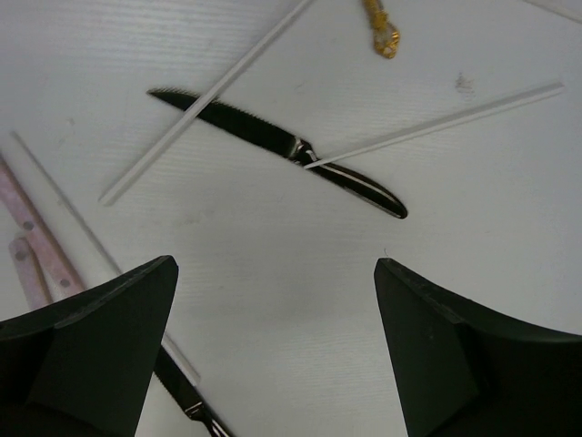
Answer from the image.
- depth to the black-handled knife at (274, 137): 26 cm
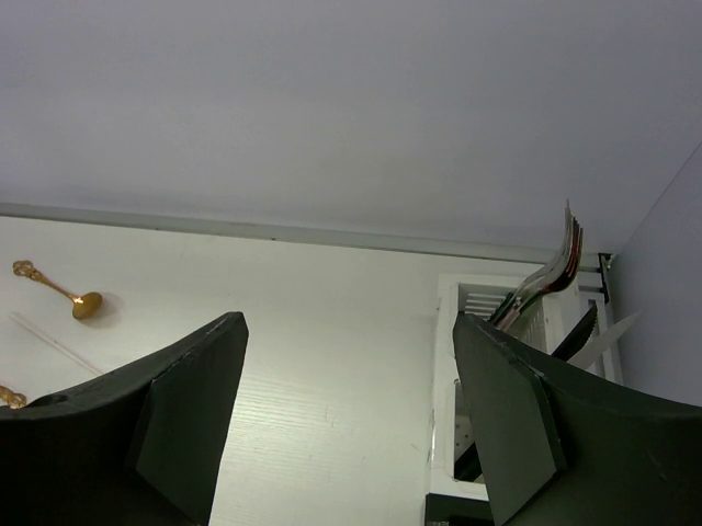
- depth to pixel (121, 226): 67 cm
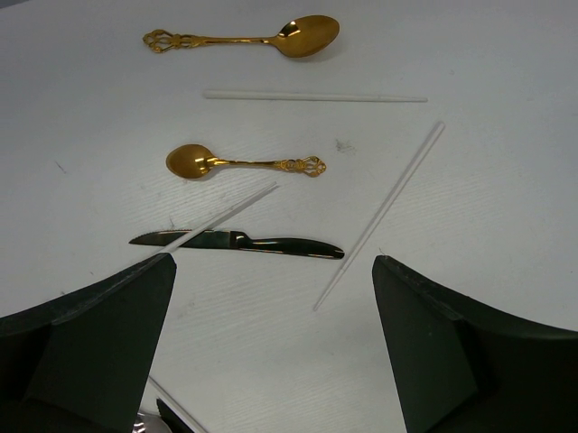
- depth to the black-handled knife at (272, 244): 36 cm
